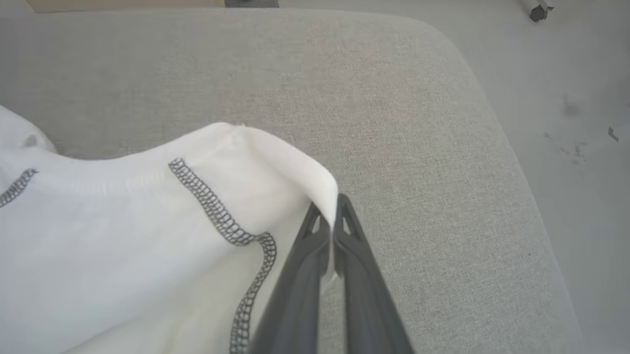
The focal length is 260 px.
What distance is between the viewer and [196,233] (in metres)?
0.160

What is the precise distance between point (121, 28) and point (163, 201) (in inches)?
7.69

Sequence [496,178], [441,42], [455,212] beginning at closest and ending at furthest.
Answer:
[455,212], [496,178], [441,42]

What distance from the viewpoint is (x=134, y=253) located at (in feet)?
0.505

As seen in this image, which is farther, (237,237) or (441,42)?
(441,42)

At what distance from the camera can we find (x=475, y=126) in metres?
0.276

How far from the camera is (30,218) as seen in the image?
150 mm

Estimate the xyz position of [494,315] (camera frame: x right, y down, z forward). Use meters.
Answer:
(0.145, 0.112, 0.204)

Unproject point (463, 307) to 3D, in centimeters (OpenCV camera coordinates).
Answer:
(11.7, 10.3, 20.1)

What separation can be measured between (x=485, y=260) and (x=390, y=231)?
0.299ft

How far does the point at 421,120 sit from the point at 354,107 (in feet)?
0.234

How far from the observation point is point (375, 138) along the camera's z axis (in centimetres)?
23.8

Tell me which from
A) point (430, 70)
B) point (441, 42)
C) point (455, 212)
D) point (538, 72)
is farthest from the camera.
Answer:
point (538, 72)

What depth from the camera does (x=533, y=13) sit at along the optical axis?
95.6cm

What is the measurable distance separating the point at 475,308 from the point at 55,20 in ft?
1.484

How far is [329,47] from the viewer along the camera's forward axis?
0.902 ft

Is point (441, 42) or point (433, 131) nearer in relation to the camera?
point (433, 131)

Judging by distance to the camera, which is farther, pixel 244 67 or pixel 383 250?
pixel 244 67

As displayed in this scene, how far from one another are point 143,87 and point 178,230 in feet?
0.442

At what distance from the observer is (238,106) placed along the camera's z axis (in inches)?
8.80

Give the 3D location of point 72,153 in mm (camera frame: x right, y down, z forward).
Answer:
(-174, -16, 183)

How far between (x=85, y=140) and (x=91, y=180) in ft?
0.163

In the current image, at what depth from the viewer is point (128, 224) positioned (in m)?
0.158
